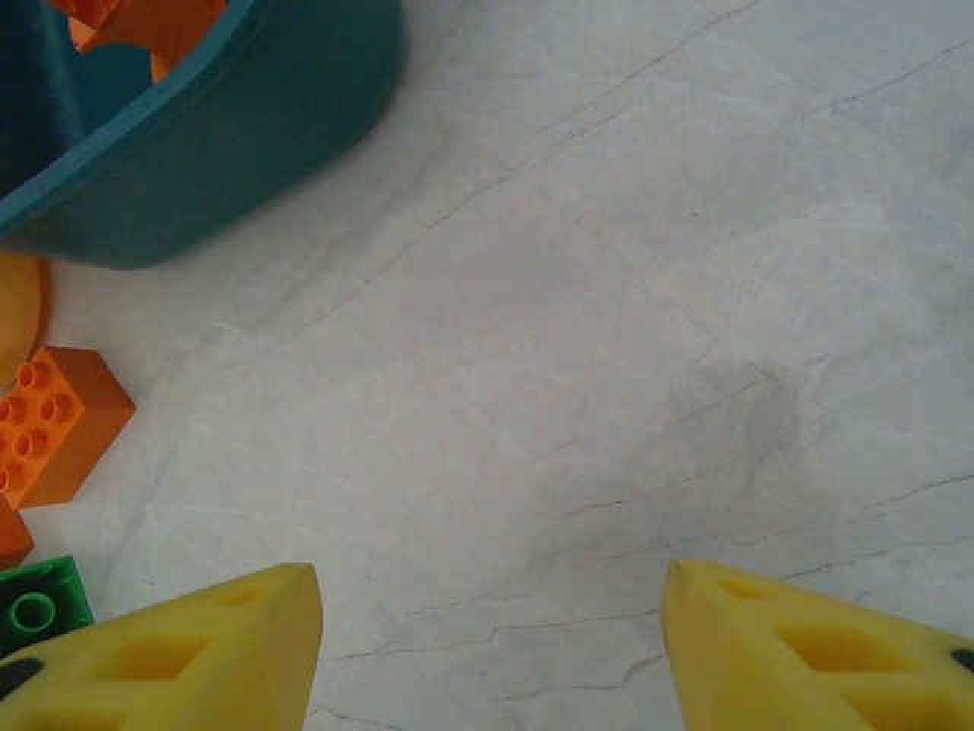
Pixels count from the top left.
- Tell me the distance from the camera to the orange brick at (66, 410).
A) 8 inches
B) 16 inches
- A
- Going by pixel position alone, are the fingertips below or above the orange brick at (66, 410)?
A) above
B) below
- B
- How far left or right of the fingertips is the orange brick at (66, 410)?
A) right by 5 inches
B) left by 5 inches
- B
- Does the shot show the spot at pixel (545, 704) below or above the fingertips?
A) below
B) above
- A
